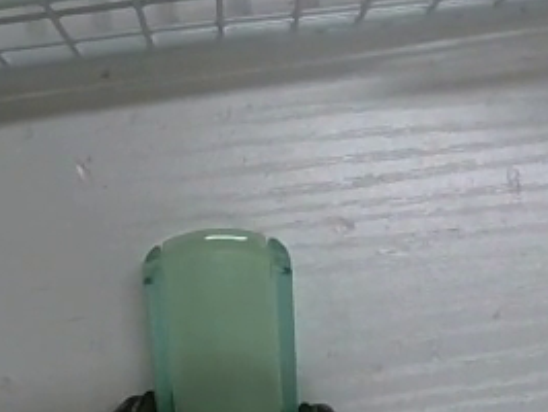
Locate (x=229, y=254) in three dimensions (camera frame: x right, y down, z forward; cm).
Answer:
(-0.8, 0.9, 14.2)

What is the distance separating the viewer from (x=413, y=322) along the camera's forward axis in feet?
0.501

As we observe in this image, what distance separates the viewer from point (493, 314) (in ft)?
0.503

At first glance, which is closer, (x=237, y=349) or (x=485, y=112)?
(x=237, y=349)

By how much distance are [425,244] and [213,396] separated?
0.050 m

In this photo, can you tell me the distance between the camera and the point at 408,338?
0.499 feet

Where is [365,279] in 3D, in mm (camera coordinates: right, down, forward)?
(17, 14, 154)

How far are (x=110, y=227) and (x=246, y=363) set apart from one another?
38 mm

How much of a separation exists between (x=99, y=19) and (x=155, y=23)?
0.011 metres

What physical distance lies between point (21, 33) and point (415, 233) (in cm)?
8.4

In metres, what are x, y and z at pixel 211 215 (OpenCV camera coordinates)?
(-0.012, 0.002, 0.155)

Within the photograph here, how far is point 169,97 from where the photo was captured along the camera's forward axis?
0.518 feet

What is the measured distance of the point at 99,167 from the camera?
155mm

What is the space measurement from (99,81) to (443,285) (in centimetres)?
7.6

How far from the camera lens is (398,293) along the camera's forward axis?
6.04 inches

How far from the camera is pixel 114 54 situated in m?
0.159

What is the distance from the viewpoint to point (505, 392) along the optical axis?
151 millimetres

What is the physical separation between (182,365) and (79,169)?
44mm

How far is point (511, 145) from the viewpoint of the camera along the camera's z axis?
159mm
